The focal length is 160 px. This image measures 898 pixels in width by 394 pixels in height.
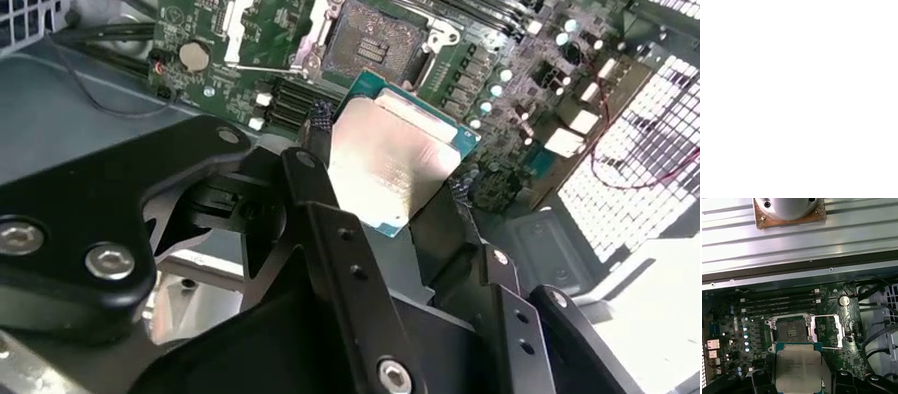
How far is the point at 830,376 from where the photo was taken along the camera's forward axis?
0.118 metres

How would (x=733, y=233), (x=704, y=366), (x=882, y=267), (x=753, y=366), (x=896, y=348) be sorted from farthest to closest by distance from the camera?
(x=733, y=233), (x=753, y=366), (x=704, y=366), (x=896, y=348), (x=882, y=267)

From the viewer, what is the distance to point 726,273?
0.595ft

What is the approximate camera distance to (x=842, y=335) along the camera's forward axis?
0.282m

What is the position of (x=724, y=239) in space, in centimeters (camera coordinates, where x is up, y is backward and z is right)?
(13.0, -35.7, -17.2)

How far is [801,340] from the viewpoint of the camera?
323 millimetres

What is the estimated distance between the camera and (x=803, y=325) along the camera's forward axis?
32.6 cm

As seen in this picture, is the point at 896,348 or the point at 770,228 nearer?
the point at 896,348

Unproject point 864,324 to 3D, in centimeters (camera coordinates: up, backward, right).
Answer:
(-6.0, -35.0, 13.4)

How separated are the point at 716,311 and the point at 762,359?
13.8 centimetres

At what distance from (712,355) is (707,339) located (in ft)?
0.108

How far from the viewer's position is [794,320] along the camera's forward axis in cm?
32.7

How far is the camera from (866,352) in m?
0.345

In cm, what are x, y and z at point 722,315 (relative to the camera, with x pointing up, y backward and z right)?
(-3.9, -32.3, -16.0)

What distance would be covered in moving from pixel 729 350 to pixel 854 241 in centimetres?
35.5

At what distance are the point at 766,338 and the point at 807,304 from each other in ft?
0.354

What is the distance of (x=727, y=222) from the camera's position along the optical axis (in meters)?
0.360

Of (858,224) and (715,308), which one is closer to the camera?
(715,308)

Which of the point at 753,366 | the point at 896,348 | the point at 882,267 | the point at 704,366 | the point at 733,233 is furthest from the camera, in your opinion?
the point at 733,233

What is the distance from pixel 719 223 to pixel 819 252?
0.778 ft

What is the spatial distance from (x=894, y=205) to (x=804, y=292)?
289mm

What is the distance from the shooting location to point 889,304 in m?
0.345

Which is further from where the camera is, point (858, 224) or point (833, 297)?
point (858, 224)
